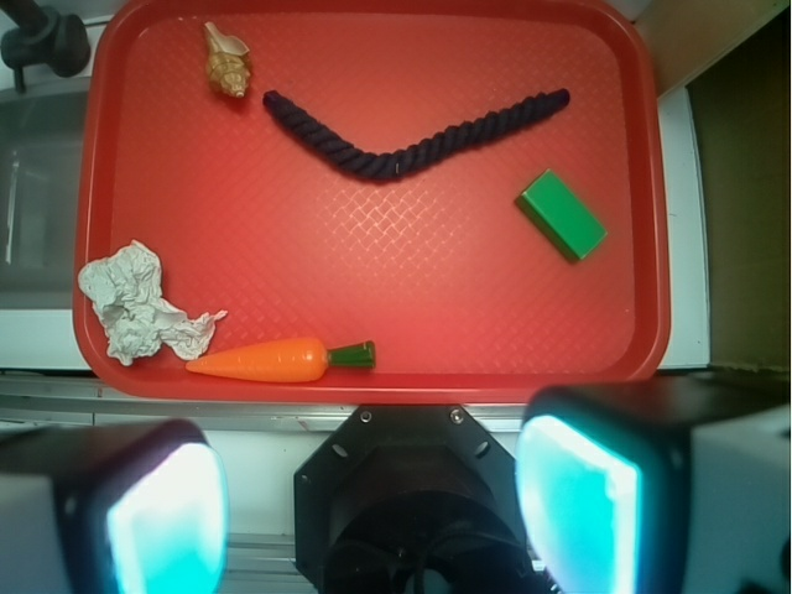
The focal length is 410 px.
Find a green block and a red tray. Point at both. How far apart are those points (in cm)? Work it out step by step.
Green block: pixel (562, 213), depth ≈ 27.3 cm
Red tray: pixel (373, 384), depth ≈ 27.1 cm
Offset in the image plane ≈ 17.2 cm
Depth offset = 27.3 − 27.1 = 0.2 cm
Distance = √(offset in the image plane² + depth offset²) = √(17.2² + 0.2²) = 17.2 cm
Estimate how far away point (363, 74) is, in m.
0.289
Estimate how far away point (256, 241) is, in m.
0.280
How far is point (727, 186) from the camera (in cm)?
27.4
